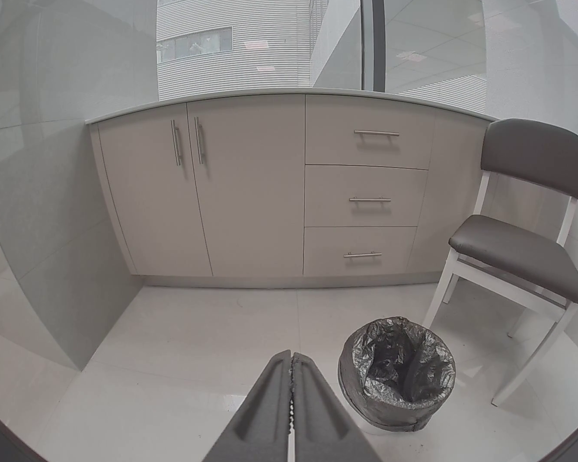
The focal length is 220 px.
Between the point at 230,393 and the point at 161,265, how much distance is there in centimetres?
59.8

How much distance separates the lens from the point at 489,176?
2.071ft

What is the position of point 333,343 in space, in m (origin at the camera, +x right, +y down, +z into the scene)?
(0.156, 0.394, 0.717)

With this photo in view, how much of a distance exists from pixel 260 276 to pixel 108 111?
953 mm

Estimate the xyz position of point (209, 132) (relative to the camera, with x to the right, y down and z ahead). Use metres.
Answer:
(-0.253, -0.317, 0.660)

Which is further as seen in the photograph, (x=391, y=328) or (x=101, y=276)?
(x=101, y=276)

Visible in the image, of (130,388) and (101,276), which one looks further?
(101,276)

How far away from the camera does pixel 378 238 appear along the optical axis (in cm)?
82.8

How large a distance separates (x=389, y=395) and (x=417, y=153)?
722 millimetres

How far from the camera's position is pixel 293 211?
77.9 centimetres

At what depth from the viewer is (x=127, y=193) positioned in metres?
0.73

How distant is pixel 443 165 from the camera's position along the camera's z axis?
0.70m

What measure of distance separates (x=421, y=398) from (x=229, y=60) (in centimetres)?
153.9

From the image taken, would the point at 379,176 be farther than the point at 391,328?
Yes

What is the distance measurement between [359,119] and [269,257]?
1.918ft

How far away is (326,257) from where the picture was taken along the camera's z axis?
86.5 centimetres

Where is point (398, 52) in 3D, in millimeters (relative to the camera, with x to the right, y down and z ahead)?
(561, -923, 898)

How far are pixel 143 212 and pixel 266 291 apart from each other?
24.37 inches

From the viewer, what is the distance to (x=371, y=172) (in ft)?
2.36

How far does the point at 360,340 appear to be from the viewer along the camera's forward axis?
44.7 cm

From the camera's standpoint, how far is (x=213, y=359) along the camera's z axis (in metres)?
0.66
